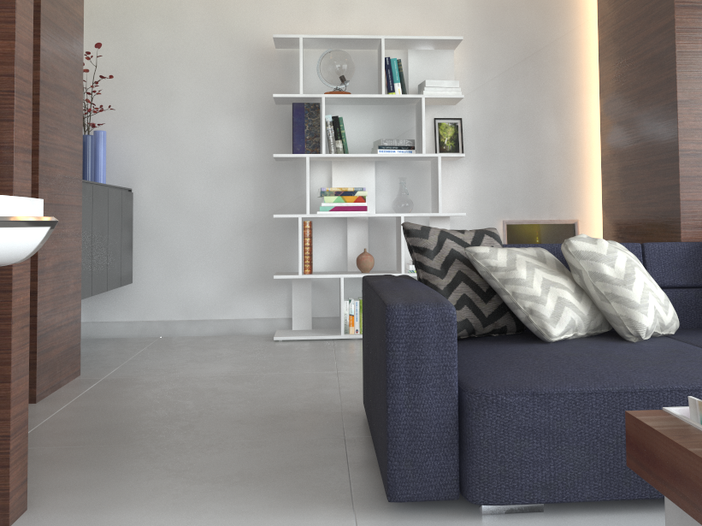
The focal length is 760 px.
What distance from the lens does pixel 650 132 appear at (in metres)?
3.99

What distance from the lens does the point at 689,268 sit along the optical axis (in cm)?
273

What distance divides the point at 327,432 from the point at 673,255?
4.58ft

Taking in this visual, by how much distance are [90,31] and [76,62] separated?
139cm

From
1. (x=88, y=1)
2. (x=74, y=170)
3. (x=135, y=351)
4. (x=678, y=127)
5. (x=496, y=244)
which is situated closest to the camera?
(x=496, y=244)

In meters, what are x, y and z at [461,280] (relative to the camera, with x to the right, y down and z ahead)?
(0.36, 0.06, 2.46)

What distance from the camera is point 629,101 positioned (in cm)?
424

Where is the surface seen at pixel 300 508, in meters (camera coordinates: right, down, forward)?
(-0.12, 0.59, 1.91)

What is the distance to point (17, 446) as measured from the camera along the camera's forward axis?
1.87 meters

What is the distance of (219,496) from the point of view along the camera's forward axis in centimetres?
201

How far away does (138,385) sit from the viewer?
11.1 feet

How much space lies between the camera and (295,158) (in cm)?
457

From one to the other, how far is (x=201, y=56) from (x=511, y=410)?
360cm

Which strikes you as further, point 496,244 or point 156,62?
point 156,62

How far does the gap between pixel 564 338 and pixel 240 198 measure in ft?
9.41

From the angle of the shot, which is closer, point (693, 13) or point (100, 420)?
point (100, 420)

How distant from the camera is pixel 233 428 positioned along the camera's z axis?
8.71 feet

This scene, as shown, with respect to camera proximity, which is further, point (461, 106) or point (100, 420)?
point (461, 106)

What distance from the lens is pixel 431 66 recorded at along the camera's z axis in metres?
4.74

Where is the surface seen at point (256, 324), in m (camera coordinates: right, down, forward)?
(-0.58, 0.38, 4.80)

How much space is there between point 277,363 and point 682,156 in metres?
2.27

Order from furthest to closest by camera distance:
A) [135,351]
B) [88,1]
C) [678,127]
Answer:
[88,1], [135,351], [678,127]

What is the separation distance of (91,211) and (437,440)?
8.56 feet
